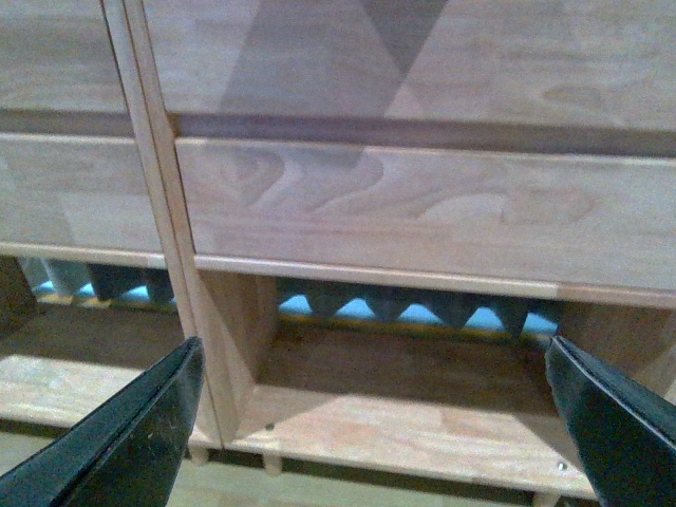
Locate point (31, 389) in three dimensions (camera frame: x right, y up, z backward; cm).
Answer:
(-54.5, -23.3, -74.0)

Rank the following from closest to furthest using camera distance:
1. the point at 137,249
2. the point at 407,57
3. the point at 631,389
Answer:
the point at 631,389, the point at 407,57, the point at 137,249

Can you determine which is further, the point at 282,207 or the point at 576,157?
the point at 282,207

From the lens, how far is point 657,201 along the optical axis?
36.8cm

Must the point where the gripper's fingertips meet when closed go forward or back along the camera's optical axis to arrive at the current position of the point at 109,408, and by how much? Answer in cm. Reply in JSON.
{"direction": "back", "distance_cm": 2.6}

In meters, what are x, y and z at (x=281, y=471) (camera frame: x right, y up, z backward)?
(-0.101, -0.380, -0.744)

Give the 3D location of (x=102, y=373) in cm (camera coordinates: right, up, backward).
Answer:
(-42.6, -20.9, -75.7)

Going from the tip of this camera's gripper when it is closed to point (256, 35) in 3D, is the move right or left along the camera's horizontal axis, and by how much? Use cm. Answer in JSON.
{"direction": "left", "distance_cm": 7.7}

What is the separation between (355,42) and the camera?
1.119ft

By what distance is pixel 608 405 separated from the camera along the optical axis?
3.17 inches

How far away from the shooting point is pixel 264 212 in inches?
17.05

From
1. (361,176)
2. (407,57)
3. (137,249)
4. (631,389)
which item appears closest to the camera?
(631,389)

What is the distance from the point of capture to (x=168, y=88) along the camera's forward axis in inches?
15.44

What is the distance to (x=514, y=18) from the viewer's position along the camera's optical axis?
0.32m

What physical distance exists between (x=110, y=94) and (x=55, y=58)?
5.6cm

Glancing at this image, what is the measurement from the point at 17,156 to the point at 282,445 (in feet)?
1.71

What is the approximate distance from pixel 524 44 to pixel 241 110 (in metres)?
0.25

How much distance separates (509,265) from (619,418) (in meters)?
0.37

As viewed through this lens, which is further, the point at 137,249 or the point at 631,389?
the point at 137,249

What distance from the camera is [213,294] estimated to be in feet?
1.71

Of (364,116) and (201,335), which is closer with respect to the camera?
(364,116)

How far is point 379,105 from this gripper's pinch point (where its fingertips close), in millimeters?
311

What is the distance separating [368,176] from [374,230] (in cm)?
5.8

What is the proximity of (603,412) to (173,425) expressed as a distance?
3.39 inches

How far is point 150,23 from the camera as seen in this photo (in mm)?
363

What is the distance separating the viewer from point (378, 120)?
37.9cm

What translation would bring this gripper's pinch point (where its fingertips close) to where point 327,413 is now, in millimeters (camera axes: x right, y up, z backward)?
(-25, -237, -602)
